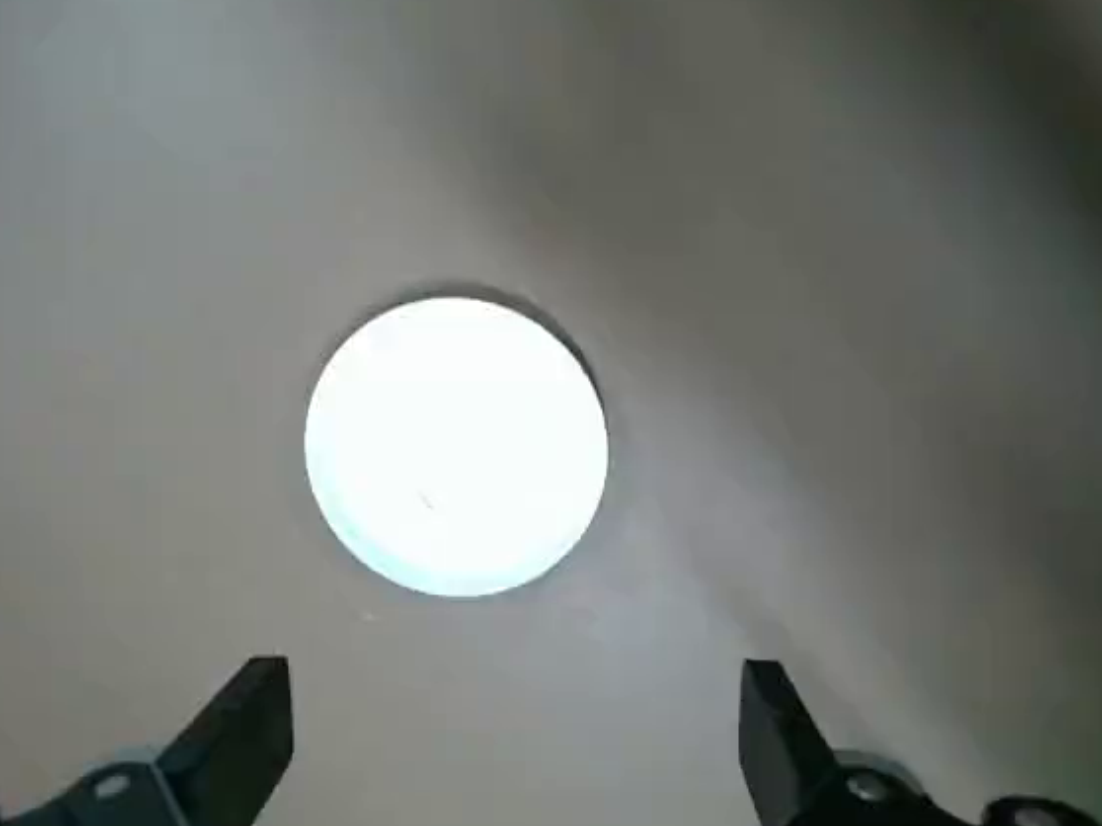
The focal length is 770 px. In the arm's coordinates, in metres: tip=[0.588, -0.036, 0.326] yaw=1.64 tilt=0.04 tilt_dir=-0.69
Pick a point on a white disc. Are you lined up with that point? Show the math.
White disc: pixel (459, 443)
Going straight down, the gripper lands at: (568, 427)
Gap right in the picture ≈ -0.068 m
Gap up in the picture ≈ -0.011 m
Picture right, in the arm's axes = (cos(yaw), sin(yaw)) = (cos(1.64), sin(1.64)) = (-0.069, 0.998)
Picture up, in the arm's axes = (-sin(yaw), cos(yaw)) = (-0.998, -0.069)
Move = gap right × picture right + gap up × picture up = -0.068 × (-0.069, 0.998) + (-0.011) × (-0.998, -0.069) = (0.016, -0.067) m
New position = tip + move = (0.588, -0.036) + (0.016, -0.067) = (0.604, -0.103) m
Distance to move = √(0.016² + (-0.067)²) = 0.069 m
Lined up (within 0.02 m)? 0.069 ≥ 0.02, so no
